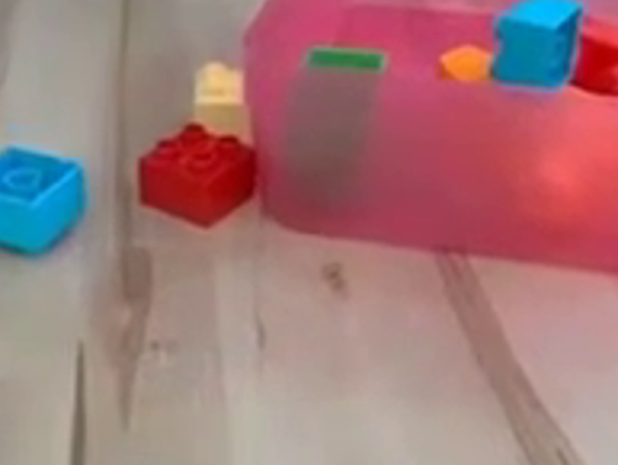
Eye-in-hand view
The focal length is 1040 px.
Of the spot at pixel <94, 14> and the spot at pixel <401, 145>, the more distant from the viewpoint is the spot at pixel <94, 14>.
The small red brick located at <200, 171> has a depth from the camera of 37.1 cm.
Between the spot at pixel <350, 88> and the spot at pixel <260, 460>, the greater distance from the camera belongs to the spot at pixel <350, 88>.
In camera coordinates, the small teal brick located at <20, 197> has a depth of 34.8 cm.
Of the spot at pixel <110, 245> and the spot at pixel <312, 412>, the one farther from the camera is the spot at pixel <110, 245>.
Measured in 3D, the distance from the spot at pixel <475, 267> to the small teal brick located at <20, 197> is 15.6 cm.
